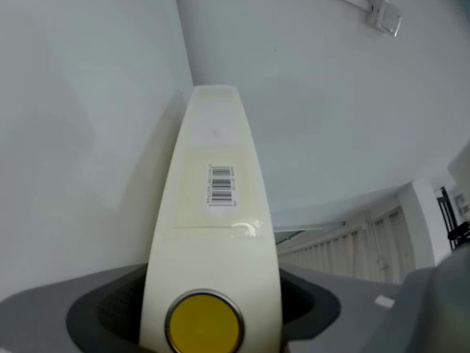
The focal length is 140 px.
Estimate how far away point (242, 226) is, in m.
0.10
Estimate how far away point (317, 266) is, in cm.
228.9
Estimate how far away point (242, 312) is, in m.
0.07
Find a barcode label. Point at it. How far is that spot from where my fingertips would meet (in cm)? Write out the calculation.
Where the fingertips would meet: pixel (224, 261), depth: about 11.0 cm
Barcode label: pixel (221, 176), depth: about 11.7 cm
Ahead = object depth - fingertip depth = 11.7 - 11.0 = 0.7 cm
Right of the fingertips: about -0.3 cm
Down from the fingertips: about -6.8 cm
Distance = sqrt(ahead^2 + right^2 + down^2) = sqrt(0.7^2 + (-0.3)^2 + (-6.8)^2) = 6.8 cm
